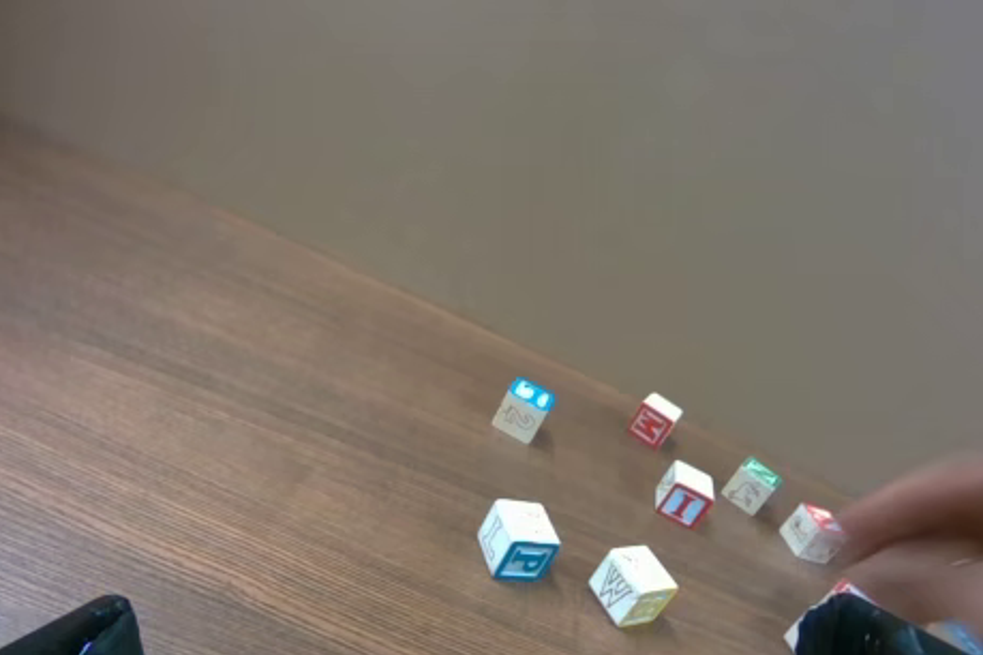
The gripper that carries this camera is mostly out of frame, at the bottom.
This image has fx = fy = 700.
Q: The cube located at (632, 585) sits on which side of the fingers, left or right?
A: right
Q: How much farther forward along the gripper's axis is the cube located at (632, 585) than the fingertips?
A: 21.1 cm
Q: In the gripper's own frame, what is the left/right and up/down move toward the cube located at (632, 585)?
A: right: 7.8 cm, then down: 18.2 cm
